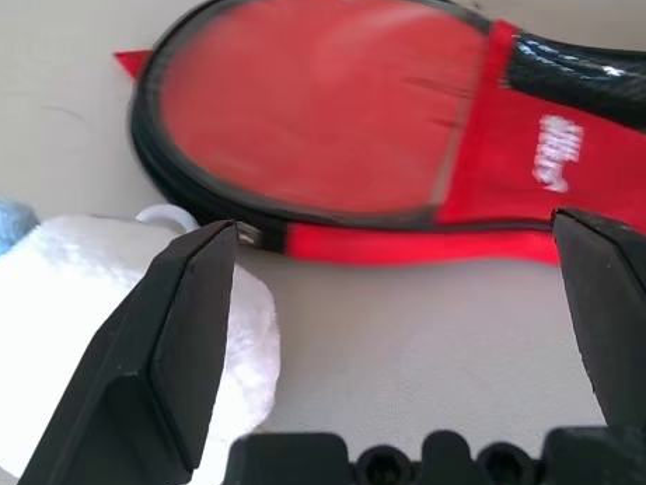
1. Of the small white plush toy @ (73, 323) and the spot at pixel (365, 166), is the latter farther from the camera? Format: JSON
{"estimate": true}
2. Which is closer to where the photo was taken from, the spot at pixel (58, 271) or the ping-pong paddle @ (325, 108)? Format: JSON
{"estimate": "spot at pixel (58, 271)"}
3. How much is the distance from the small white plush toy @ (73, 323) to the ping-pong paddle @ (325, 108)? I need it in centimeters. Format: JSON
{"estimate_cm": 15.3}
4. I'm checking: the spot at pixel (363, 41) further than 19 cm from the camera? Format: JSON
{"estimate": true}
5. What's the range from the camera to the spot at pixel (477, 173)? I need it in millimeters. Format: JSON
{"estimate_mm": 226}
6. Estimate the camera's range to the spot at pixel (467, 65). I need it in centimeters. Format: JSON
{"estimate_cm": 26.6}
